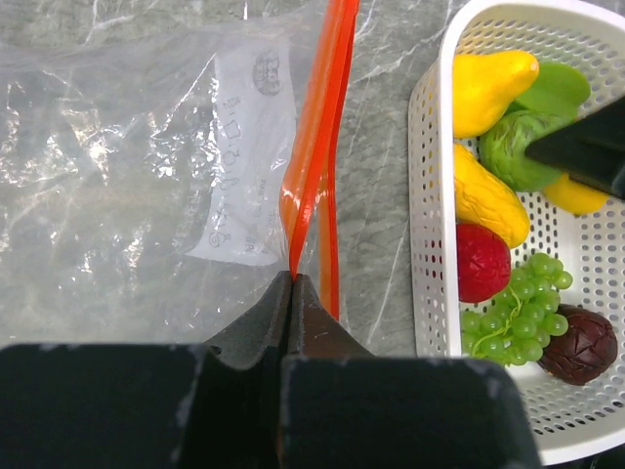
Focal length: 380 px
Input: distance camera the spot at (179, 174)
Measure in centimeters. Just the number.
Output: 29.0
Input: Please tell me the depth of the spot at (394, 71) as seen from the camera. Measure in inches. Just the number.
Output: 13.8
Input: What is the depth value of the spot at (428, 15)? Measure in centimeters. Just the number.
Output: 36.3
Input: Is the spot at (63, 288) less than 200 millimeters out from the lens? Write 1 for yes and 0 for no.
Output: 0
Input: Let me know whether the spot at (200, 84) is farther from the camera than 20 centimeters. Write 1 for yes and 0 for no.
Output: 1
